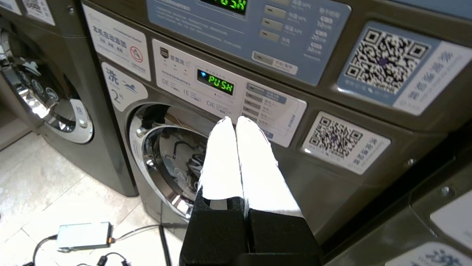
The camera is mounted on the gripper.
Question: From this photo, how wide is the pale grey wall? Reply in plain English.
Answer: This image doesn't seem to have a pale grey wall in it.

